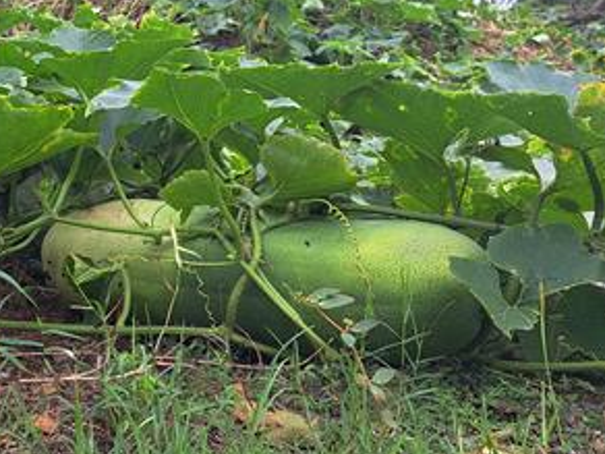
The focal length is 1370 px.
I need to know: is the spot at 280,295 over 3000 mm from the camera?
No
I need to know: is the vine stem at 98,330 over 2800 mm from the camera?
No
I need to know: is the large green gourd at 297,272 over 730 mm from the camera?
Yes
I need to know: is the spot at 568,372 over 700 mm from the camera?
Yes
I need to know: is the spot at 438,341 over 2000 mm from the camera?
No
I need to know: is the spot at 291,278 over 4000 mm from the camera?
No
